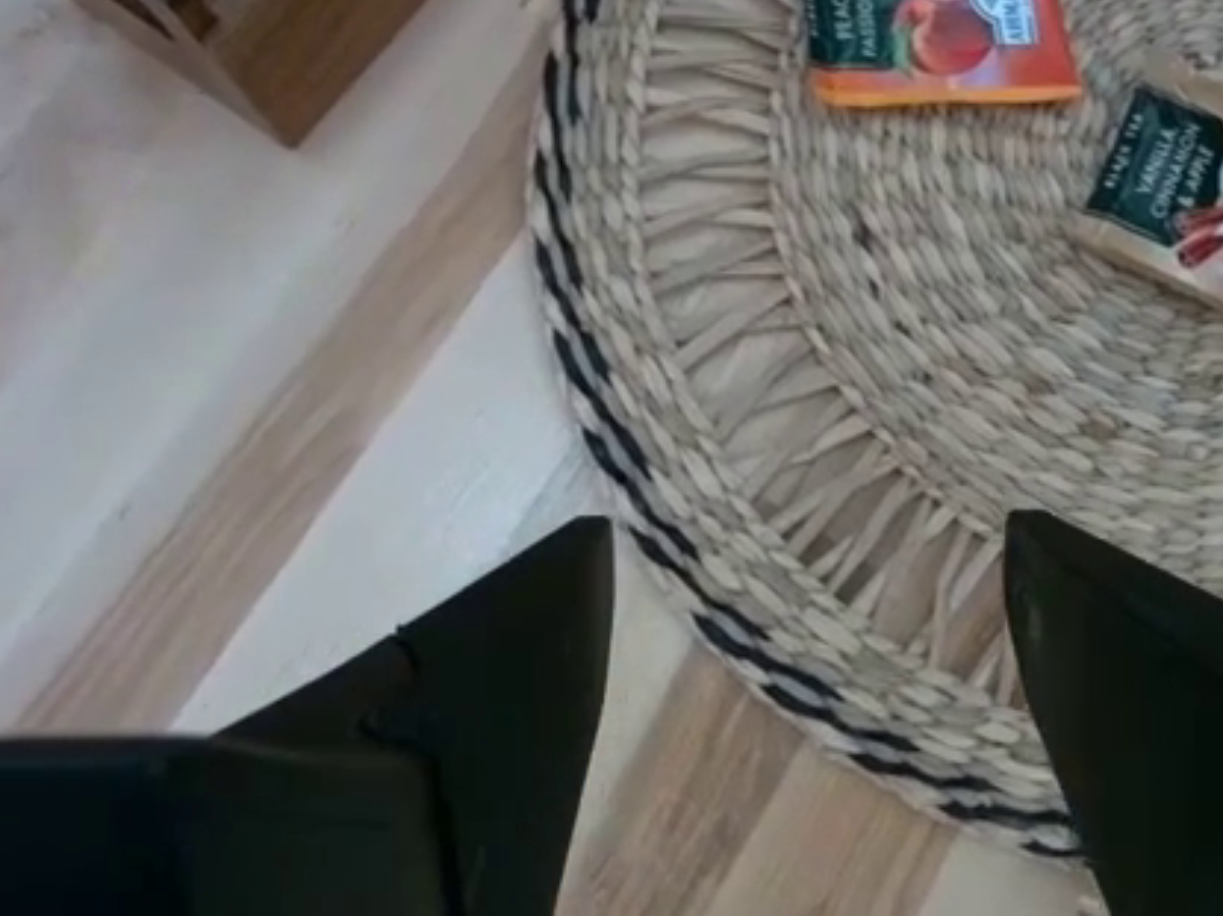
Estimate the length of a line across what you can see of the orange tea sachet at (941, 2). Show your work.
Actual span ≈ 7.1 cm
Edges: (804, 5), (1055, 0)
Span in pixels = √((1055 − 804)² + (5 − 0)²) = 251 px
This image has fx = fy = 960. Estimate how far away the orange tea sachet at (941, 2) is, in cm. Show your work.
Depth = focal length × actual span ÷ span in pixels = 960 × 7.1 ÷ 251 = 27.2 cm
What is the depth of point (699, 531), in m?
0.236
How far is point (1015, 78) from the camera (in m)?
0.260
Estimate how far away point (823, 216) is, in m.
0.256
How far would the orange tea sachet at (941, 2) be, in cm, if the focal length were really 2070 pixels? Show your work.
Depth = focal length × actual span ÷ span in pixels = 2070 × 7.1 ÷ 251 = 58.6 cm
